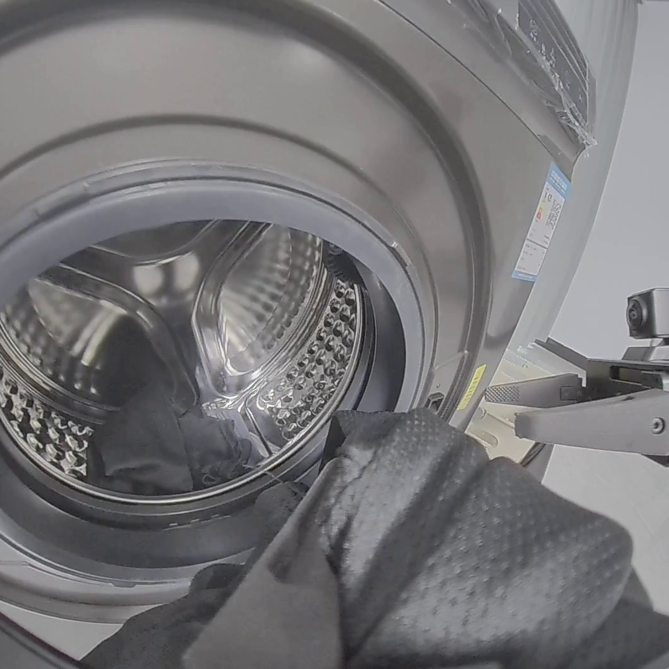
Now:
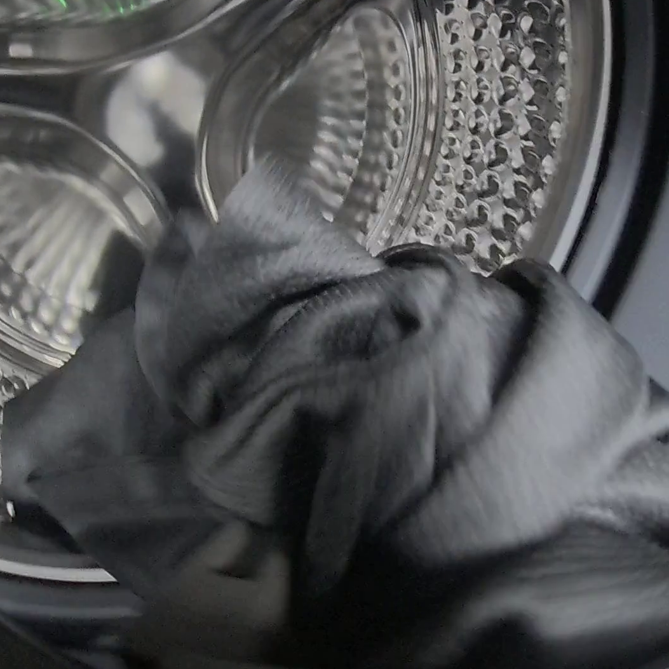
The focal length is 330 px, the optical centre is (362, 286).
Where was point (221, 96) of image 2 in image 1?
[205, 271]
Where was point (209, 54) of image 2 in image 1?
[199, 248]
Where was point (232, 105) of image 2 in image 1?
[211, 275]
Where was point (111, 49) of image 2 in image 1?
[144, 242]
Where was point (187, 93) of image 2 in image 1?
[186, 269]
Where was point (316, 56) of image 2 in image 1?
[259, 239]
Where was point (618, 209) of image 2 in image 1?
[357, 380]
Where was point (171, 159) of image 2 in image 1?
[175, 303]
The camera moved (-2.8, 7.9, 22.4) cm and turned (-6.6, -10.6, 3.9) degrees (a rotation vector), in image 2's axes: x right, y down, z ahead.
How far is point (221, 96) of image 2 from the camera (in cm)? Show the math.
Match in image 1: (205, 271)
Lens distortion: too large to triangulate
Estimated depth ≈ 20.4 cm
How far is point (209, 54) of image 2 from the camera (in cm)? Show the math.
Match in image 1: (199, 248)
Lens distortion: too large to triangulate
Estimated depth ≈ 18.8 cm
